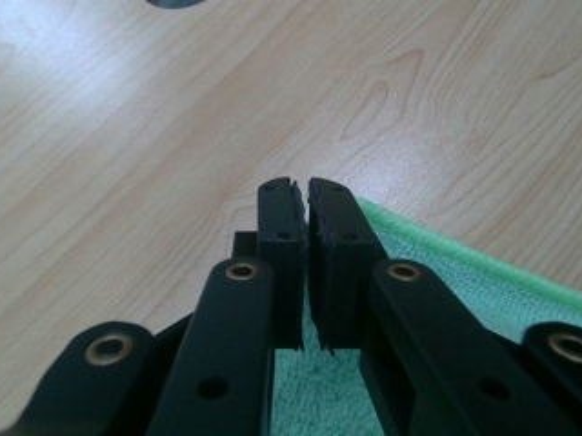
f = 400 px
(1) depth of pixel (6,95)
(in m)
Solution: 0.188 m
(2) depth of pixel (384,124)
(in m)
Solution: 0.169 m
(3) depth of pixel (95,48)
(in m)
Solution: 0.198 m
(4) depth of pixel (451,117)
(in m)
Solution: 0.169 m
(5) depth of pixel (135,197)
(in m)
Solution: 0.161 m
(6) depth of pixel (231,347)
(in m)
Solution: 0.060 m
